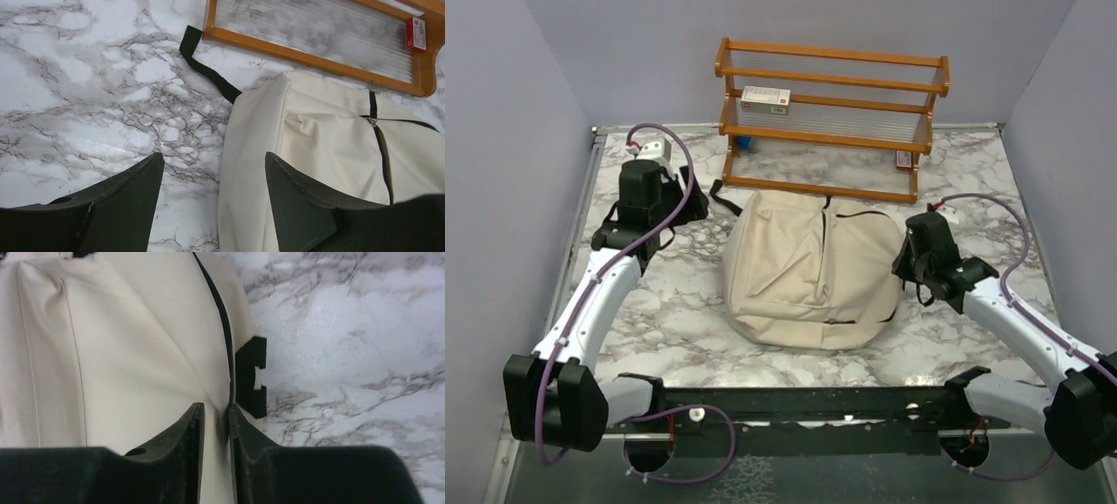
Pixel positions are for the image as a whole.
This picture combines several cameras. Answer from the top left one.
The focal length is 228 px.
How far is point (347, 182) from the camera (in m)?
0.30
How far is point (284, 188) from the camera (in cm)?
10.1
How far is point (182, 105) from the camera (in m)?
0.34
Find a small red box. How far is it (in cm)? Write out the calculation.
Location: (416, 34)
Edges: (415, 17), (417, 51)
Span in the image = sqrt((417 - 415)**2 + (51 - 17)**2) = 34 px
Actual span ~ 7.5 cm
Distance from the camera = focal length * actual span / span in the image = 228 * 7.5 / 34 = 50.3 cm
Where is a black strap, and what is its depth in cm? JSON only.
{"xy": [207, 71], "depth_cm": 35.8}
